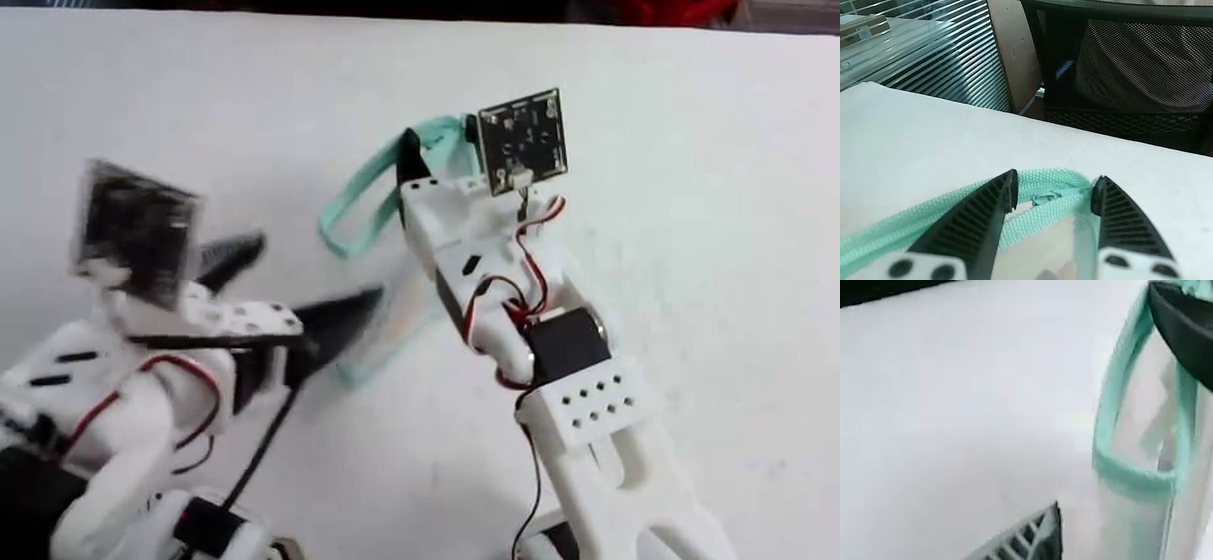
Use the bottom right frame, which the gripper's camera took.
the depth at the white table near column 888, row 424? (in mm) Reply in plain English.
The camera depth at the white table near column 888, row 424 is 468 mm.
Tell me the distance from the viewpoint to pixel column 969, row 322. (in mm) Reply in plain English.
In this image, the depth of pixel column 969, row 322 is roughly 524 mm.
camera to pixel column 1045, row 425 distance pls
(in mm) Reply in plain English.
The camera is separated from pixel column 1045, row 425 by 436 mm.
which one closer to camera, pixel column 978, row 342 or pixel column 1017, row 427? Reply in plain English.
Of the two, pixel column 978, row 342 and pixel column 1017, row 427, the one nearest the camera is pixel column 1017, row 427.
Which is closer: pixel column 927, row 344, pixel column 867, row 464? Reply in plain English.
Between pixel column 927, row 344 and pixel column 867, row 464, the one closer to the camera is pixel column 867, row 464.
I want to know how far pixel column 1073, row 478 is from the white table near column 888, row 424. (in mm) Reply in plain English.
The straight-line distance between pixel column 1073, row 478 and the white table near column 888, row 424 is 166 mm.
